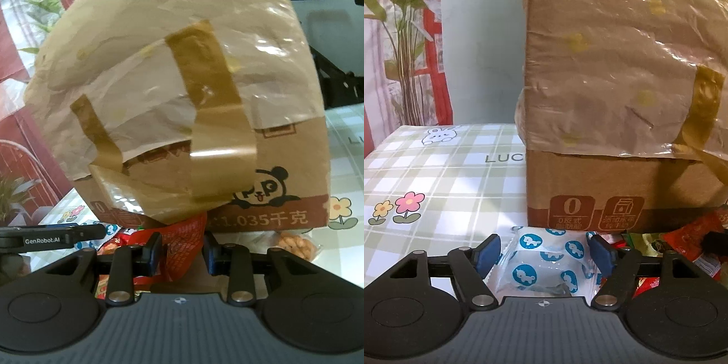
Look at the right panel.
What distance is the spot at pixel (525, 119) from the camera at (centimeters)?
12.1 cm
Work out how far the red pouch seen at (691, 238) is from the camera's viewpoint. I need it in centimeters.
15.2 cm
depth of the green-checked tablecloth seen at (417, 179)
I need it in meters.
0.245 m
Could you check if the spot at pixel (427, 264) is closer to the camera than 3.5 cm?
Nope
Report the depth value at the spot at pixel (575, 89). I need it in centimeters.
10.6 cm
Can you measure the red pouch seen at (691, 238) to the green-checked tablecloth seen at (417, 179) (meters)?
0.325 m
